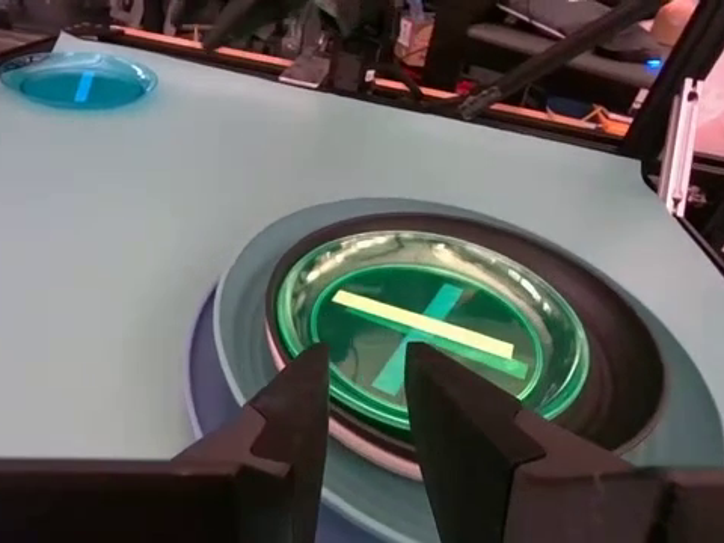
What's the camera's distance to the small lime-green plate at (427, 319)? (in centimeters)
26.9
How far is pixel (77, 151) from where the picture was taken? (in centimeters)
39.2
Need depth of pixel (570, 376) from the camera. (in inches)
9.2
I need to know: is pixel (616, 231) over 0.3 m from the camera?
Yes.
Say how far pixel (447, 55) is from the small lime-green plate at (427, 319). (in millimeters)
848
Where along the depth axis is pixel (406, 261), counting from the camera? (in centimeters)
29.9
